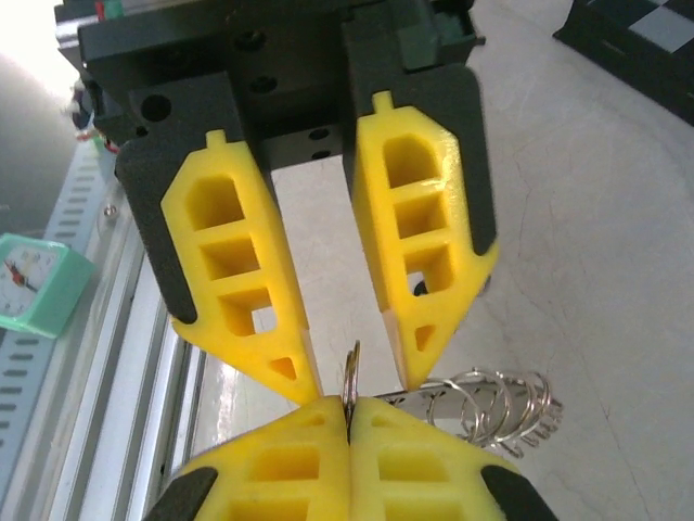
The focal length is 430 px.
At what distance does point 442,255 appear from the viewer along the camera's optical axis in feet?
0.312

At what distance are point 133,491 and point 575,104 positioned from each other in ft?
1.438

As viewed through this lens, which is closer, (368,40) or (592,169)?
(368,40)

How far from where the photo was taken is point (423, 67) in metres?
0.086

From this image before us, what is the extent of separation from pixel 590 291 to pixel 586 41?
23.5 cm

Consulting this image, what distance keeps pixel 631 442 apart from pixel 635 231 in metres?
0.147

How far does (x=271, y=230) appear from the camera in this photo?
0.294 ft

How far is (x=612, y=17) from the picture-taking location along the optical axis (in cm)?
34.7

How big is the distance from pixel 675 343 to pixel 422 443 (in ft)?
0.929

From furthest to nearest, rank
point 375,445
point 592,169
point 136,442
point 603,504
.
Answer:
1. point 592,169
2. point 136,442
3. point 603,504
4. point 375,445

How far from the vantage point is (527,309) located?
0.942ft

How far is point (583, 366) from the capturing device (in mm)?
269

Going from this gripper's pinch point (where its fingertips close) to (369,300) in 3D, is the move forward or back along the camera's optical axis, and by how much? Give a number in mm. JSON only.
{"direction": "forward", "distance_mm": 206}

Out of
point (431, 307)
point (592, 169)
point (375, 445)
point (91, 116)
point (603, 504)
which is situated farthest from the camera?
point (91, 116)

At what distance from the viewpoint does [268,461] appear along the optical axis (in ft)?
0.236

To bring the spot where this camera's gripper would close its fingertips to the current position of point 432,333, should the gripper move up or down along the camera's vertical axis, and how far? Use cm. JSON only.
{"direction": "up", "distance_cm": 1.9}

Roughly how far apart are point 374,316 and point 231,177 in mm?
218

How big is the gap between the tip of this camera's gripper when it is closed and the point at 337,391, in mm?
186

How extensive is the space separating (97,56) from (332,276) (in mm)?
235

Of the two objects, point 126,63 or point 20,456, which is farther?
point 20,456

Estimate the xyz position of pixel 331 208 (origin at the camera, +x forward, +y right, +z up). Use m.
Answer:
(0.333, -0.008, 0.041)

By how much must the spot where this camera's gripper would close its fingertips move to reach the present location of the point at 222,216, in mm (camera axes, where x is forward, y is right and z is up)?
(5, -29, 46)

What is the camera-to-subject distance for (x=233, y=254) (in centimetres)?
9.5

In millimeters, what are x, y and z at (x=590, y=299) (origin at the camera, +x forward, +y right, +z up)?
(287, 169, -25)

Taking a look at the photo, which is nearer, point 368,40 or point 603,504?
point 368,40

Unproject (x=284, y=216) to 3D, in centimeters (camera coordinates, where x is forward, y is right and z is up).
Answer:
(33.3, -4.5, 3.5)

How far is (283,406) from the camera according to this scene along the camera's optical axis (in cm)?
27.1
